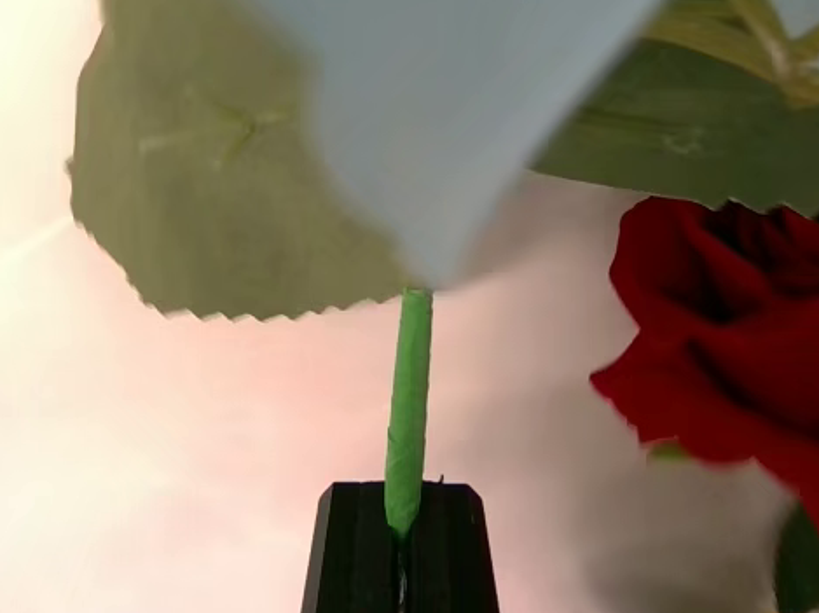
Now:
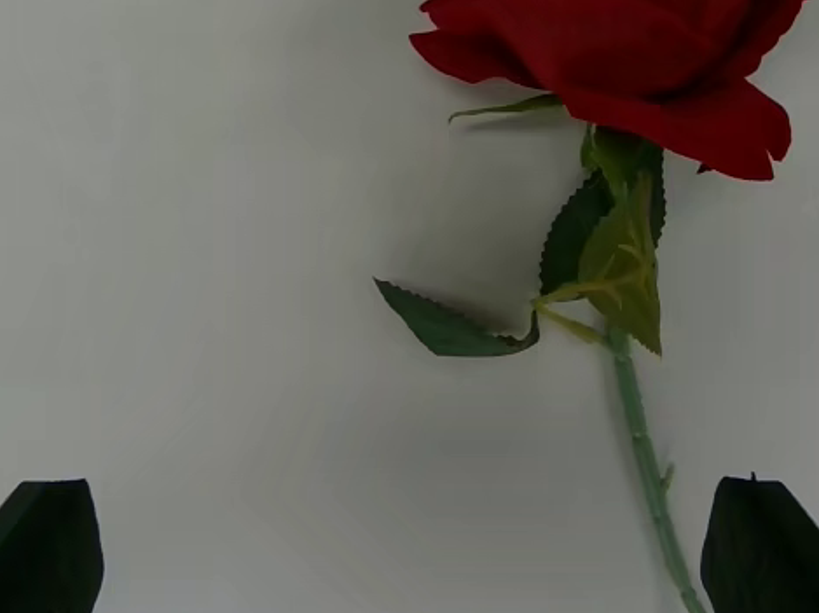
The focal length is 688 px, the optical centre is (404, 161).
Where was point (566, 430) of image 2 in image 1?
out of view
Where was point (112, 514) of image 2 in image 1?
out of view
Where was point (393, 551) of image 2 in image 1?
out of view
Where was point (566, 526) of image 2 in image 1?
out of view
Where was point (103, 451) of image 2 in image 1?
out of view
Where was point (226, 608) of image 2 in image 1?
out of view
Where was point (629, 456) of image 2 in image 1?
out of view
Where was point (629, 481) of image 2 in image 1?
out of view
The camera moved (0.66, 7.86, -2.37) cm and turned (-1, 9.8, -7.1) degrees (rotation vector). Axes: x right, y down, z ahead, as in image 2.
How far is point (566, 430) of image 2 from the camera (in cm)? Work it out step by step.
Same point in image 1: out of view, so can't triangulate
Estimated depth ≈ 22.6 cm
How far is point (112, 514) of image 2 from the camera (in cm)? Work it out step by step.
Same point in image 1: out of view, so can't triangulate
Estimated depth ≈ 22.0 cm
